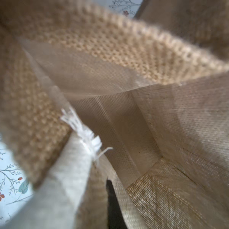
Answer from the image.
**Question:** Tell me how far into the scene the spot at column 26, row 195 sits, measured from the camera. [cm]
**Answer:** 24.7 centimeters

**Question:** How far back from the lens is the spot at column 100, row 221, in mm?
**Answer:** 60 millimeters

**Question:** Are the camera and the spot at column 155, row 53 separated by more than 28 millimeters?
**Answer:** Yes

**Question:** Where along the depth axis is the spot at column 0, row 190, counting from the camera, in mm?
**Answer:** 237 millimeters

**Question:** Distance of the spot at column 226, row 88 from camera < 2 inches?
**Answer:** No

